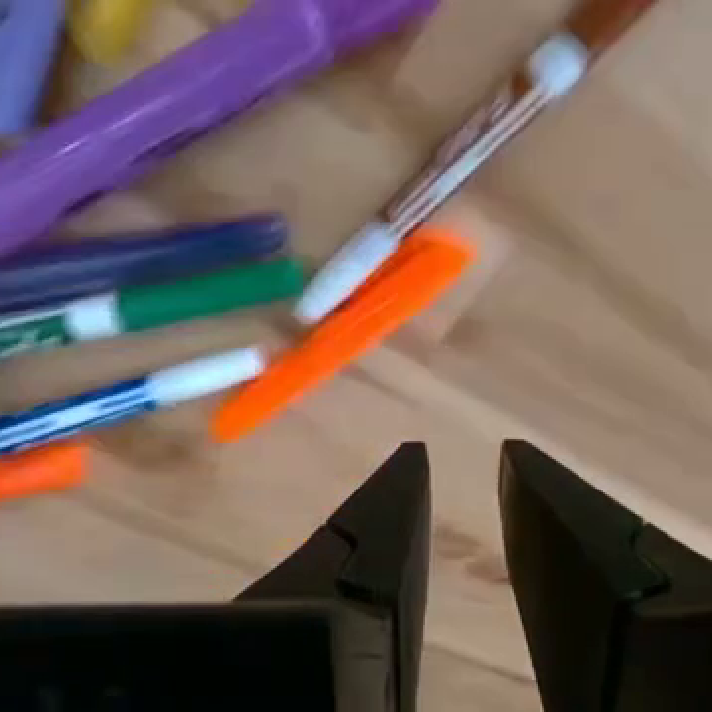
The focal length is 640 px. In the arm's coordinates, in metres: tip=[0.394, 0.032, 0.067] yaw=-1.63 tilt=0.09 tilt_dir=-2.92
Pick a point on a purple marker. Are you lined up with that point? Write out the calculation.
Purple marker: at (101, 147)
Spot straight below the gripper: (436, 307)
Offset right in the image ≈ -0.076 m
Offset up in the image ≈ 0.046 m
Image right, in the arm's axes = (cos(yaw), sin(yaw)) = (cos(-1.63), sin(-1.63)) = (-0.059, -0.998)
Image up, in the arm's axes = (-sin(yaw), cos(yaw)) = (0.998, -0.059)
Move = offset right * image right + offset up * image up = -0.076 * (-0.059, -0.998) + 0.046 * (0.998, -0.059) = (0.050, 0.073) m
Goal = tip + move = (0.394, 0.032) + (0.050, 0.073) = (0.444, 0.105) m
Length of the move = sqrt(0.050^2 + 0.073^2) = 0.088 m
Lined up (within 0.02 m)? 0.088 >= 0.02, so no
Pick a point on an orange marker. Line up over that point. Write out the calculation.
Orange marker: at (404, 287)
Spot straight below the gripper: (436, 307)
Offset right in the image ≈ -0.010 m
Offset up in the image ≈ 0.008 m
Image right, in the arm's axes = (cos(yaw), sin(yaw)) = (cos(-1.63), sin(-1.63)) = (-0.059, -0.998)
Image up, in the arm's axes = (-sin(yaw), cos(yaw)) = (0.998, -0.059)
Move = offset right * image right + offset up * image up = -0.010 * (-0.059, -0.998) + 0.008 * (0.998, -0.059) = (0.009, 0.010) m
Goal = tip + move = (0.394, 0.032) + (0.009, 0.010) = (0.403, 0.042) m
Length of the move = sqrt(0.009^2 + 0.010^2) = 0.013 m
Lined up to begin with (within 0.02 m)? 0.013 < 0.02, so yes
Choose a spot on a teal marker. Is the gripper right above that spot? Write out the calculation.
Teal marker: at (131, 309)
Spot straight below the gripper: (436, 307)
Offset right in the image ≈ -0.078 m
Offset up in the image ≈ 0.005 m
Image right, in the arm's axes = (cos(yaw), sin(yaw)) = (cos(-1.63), sin(-1.63)) = (-0.059, -0.998)
Image up, in the arm's axes = (-sin(yaw), cos(yaw)) = (0.998, -0.059)
Move = offset right * image right + offset up * image up = -0.078 * (-0.059, -0.998) + 0.005 * (0.998, -0.059) = (0.010, 0.078) m
Goal = tip + move = (0.394, 0.032) + (0.010, 0.078) = (0.404, 0.110) m
Length of the move = sqrt(0.010^2 + 0.078^2) = 0.079 m
Lined up (within 0.02 m)? 0.079 >= 0.02, so no
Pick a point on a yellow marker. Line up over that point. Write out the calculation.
Yellow marker: at (105, 42)
Spot straight below the gripper: (436, 307)
Offset right in the image ≈ -0.074 m
Offset up in the image ≈ 0.066 m
Image right, in the arm's axes = (cos(yaw), sin(yaw)) = (cos(-1.63), sin(-1.63)) = (-0.059, -0.998)
Image up, in the arm's axes = (-sin(yaw), cos(yaw)) = (0.998, -0.059)
Move = offset right * image right + offset up * image up = -0.074 * (-0.059, -0.998) + 0.066 * (0.998, -0.059) = (0.070, 0.070) m
Goal = tip + move = (0.394, 0.032) + (0.070, 0.070) = (0.464, 0.102) m
Length of the move = sqrt(0.070^2 + 0.070^2) = 0.099 m
Lined up to begin with (within 0.02 m)? 0.099 >= 0.02, so no
